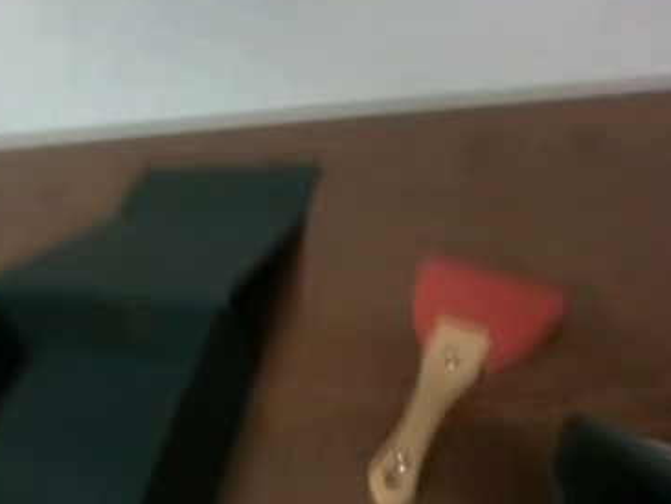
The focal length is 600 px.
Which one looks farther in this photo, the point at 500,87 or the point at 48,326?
the point at 500,87

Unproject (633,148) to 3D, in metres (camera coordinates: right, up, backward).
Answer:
(0.239, 0.085, -0.514)

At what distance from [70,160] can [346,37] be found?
0.338m

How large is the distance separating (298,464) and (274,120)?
387 mm

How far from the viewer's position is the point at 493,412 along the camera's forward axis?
0.369 metres

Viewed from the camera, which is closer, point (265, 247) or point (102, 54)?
point (265, 247)

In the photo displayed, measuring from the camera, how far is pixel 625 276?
425 mm

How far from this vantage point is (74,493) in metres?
0.364

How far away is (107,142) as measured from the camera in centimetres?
66.5

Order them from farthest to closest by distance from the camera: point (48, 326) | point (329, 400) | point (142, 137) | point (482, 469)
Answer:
point (142, 137)
point (48, 326)
point (329, 400)
point (482, 469)

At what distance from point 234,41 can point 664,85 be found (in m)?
0.397

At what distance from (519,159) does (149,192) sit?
1.132ft

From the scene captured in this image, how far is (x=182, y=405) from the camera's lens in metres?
0.314

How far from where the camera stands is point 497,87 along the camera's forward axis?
58.9 cm

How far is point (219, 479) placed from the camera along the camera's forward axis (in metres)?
0.357

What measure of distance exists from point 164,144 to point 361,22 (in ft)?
0.810

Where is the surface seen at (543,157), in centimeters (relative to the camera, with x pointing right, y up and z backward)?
(17.2, 8.0, -52.5)

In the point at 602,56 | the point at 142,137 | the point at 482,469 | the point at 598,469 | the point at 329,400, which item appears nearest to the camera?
the point at 598,469

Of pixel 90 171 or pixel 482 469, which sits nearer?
pixel 482 469

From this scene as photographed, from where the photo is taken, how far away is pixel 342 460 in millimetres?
360

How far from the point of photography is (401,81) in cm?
59.6

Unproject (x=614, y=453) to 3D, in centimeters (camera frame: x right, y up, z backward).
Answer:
(3.8, -2.8, -8.7)

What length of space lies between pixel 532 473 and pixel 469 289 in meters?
0.128
